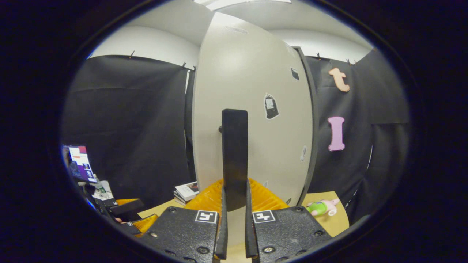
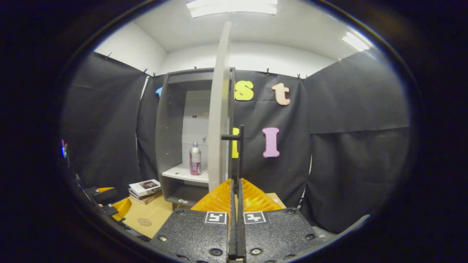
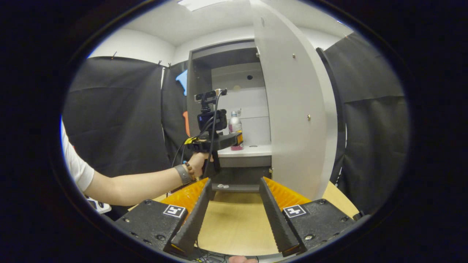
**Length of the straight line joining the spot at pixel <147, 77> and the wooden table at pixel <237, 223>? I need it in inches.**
62.8 inches

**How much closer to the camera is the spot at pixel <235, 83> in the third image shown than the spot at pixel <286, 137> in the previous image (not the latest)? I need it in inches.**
14.1 inches

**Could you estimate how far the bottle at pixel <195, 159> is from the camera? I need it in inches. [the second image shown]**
21.3 inches

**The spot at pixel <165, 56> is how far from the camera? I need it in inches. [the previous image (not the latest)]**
48.6 inches

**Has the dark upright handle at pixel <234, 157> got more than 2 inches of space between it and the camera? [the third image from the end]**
yes

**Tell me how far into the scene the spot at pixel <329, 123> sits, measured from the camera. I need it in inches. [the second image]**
29.9 inches

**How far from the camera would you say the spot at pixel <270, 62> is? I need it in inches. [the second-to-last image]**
44.8 inches

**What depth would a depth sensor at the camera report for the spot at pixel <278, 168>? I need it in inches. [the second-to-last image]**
41.1 inches

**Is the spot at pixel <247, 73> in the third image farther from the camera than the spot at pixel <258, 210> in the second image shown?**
yes

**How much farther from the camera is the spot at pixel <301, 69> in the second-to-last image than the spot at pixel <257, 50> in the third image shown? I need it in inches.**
25.9 inches

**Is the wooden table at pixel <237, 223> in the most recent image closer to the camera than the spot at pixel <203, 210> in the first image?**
no

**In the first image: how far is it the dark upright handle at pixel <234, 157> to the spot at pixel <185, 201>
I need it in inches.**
29.2 inches

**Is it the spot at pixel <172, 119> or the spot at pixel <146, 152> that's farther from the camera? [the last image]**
the spot at pixel <172, 119>

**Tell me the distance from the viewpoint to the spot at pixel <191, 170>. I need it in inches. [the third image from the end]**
47.7 inches

